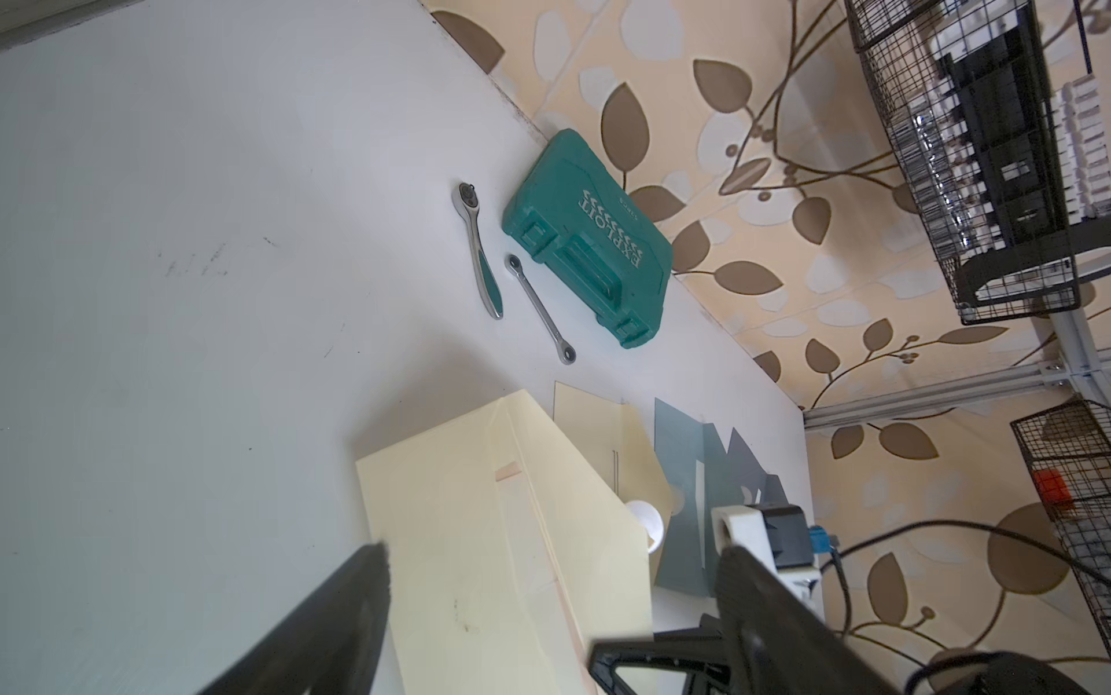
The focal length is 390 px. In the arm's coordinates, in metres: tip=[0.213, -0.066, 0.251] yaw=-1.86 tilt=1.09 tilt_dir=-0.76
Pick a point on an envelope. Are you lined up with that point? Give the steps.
Envelope: at (481, 541)
Spot straight below the gripper: (320, 552)
Error right in the picture ≈ 0.070 m
Error up in the picture ≈ 0.005 m
Picture right, in the arm's axes = (cos(yaw), sin(yaw)) = (cos(-1.86), sin(-1.86)) = (-0.285, -0.958)
Picture up, in the arm's axes = (-sin(yaw), cos(yaw)) = (0.958, -0.285)
Move = error right × picture right + error up × picture up = 0.070 × (-0.285, -0.958) + 0.005 × (0.958, -0.285) = (-0.015, -0.068) m
Target = tip + move = (0.213, -0.066) + (-0.015, -0.068) = (0.198, -0.134) m
Distance to move = √((-0.015)² + (-0.068)²) = 0.070 m
Lined up (within 0.02 m)? 0.070 ≥ 0.02, so no
